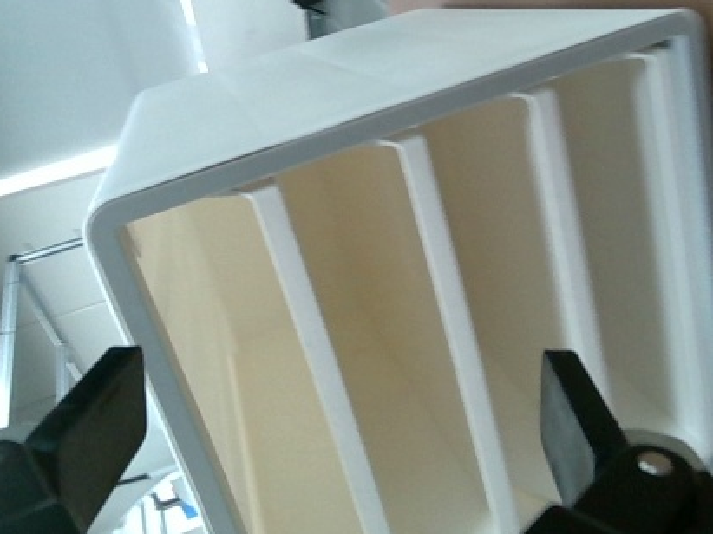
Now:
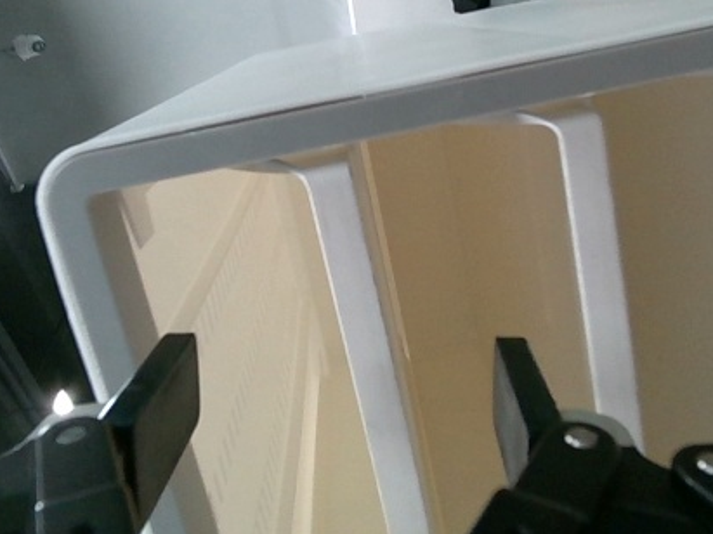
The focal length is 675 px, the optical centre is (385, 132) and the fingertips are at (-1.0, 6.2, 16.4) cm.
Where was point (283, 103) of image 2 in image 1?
[233, 153]
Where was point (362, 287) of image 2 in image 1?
[300, 280]
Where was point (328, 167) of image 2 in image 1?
[264, 188]
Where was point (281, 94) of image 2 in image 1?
[225, 144]
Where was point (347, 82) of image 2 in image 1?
[265, 131]
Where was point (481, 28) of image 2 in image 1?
[335, 65]
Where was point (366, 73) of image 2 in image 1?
[274, 121]
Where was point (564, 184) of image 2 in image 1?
[409, 186]
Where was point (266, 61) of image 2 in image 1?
[167, 100]
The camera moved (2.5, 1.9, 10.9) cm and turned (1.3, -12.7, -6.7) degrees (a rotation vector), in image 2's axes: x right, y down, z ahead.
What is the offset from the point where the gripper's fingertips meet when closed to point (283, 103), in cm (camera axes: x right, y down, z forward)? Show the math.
Same point in image 1: (233, 153)
Lens distortion: small
Corrected for the turn = (233, 153) rotated by (-1.3, 12.7, 6.7) degrees = (382, 159)
Parallax in x = 382 - 283 = 99 px
Pixels from centre = 382 - 385 = -3 px
Depth = (focal length × move right - pixels from centre × move ahead) / parallax = (675 × 2.5 - (-3) × 10.9) / 99 = (1687.5 - (-32.7)) / 99 = 1720.2 / 99 = 17.4 cm
Right of the camera = (x - centre x) × depth / focal length = (283 - 385) × 17.4 / 675 = -2.6 cm
Down from the camera = (y - centre y) × depth / focal length = (103 - 132) × 17.4 / 675 = -0.7 cm
From the fingertips = (right, down, depth) - fingertips = (-2.6, -0.7, 17.4) - (-1.0, 6.2, 16.4) = (-1.6, -6.9, 1.0) cm
Between the fingers? no
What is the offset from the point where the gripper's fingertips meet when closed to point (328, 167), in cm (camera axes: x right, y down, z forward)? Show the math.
Same point in image 1: (264, 188)
Lens distortion: small
Corrected for the turn = (264, 188) rotated by (-1.3, 12.7, 6.7) degrees = (408, 197)
Parallax in x = 408 - 328 = 80 px
Pixels from centre = 408 - 385 = 23 px
Depth = (focal length × move right - pixels from centre × move ahead) / parallax = (675 × 2.5 - 23 × 10.9) / 80 = (1687.5 - 250.7) / 80 = 1436.8 / 80 = 18.0 cm
Right of the camera = (x - centre x) × depth / focal length = (328 - 385) × 18.0 / 675 = -1.5 cm
Down from the camera = (y - centre y) × depth / focal length = (167 - 132) × 18.0 / 675 = 0.9 cm
From the fingertips = (right, down, depth) - fingertips = (-1.5, 0.9, 18.0) - (-1.0, 6.2, 16.4) = (-0.5, -5.3, 1.6) cm
Between the fingers? no
